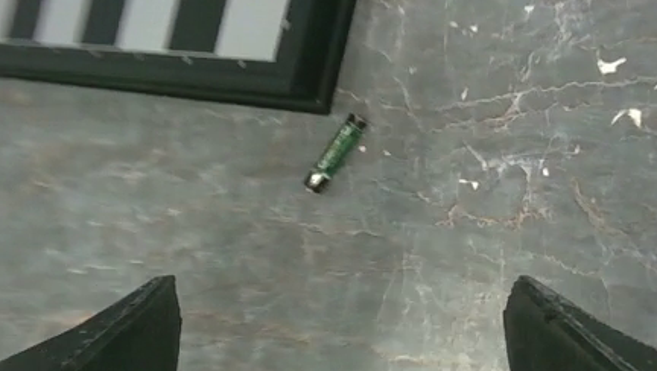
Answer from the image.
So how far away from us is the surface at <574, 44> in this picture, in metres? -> 0.287
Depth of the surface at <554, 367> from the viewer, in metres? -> 0.111
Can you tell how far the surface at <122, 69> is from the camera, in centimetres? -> 36.6
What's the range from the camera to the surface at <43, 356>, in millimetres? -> 96
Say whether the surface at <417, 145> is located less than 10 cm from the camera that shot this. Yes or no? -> No.
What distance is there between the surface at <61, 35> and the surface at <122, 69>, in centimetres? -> 5.9
